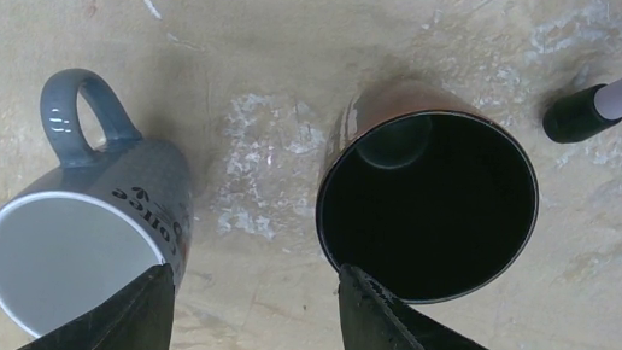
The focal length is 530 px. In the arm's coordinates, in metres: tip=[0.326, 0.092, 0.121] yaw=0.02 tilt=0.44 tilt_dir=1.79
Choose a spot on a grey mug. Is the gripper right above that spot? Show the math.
Grey mug: at (89, 228)
Spot straight below the gripper: (277, 178)
Error right in the picture ≈ -0.058 m
Error up in the picture ≈ 0.009 m, ignoring height (the point only appears below the landing spot because of the viewpoint)
Picture right, in the arm's axes = (cos(yaw), sin(yaw)) = (cos(0.02), sin(0.02)) = (1.000, 0.020)
Picture up, in the arm's axes = (-sin(yaw), cos(yaw)) = (-0.020, 1.000)
Move = error right × picture right + error up × picture up = -0.058 × (1.000, 0.020) + 0.009 × (-0.020, 1.000) = (-0.058, 0.008) m
Goal = tip + move = (0.326, 0.092) + (-0.058, 0.008) = (0.268, 0.100) m
Distance to move = √((-0.058)² + 0.008²) = 0.059 m
Lined up (within 0.02 m)? 0.059 ≥ 0.02, so no
